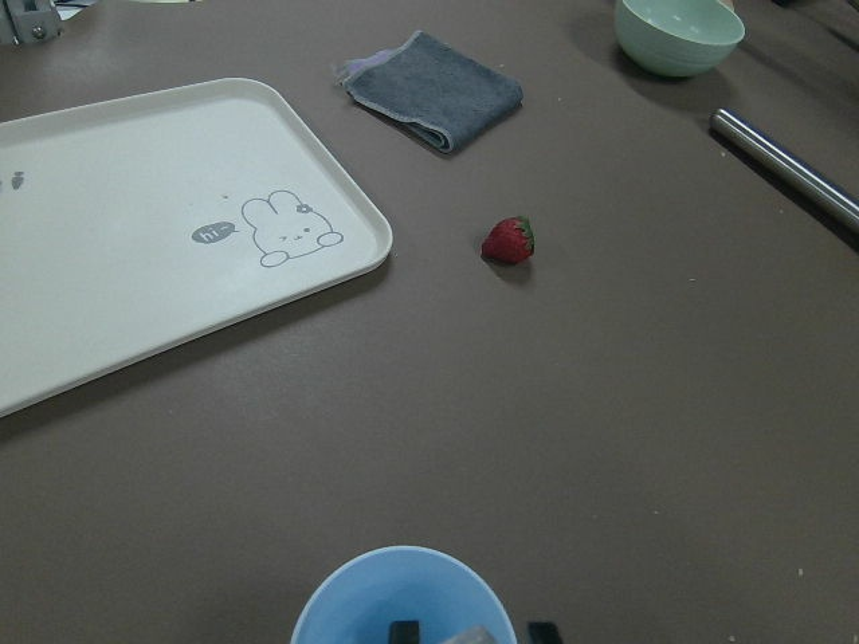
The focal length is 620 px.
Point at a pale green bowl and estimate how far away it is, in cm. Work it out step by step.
Position in the image: (673, 36)
Edge pixels: (618, 38), (742, 38)
Size in pixels = 742 − 618 = 124 px
True size ≈ 12.2 cm
Distance from the camera = focal length × true size ÷ size in pixels = 620 × 12.2 ÷ 124 = 61.0 cm
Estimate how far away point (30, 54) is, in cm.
48.5
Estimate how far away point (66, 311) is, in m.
0.353
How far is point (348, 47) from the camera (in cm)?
57.7
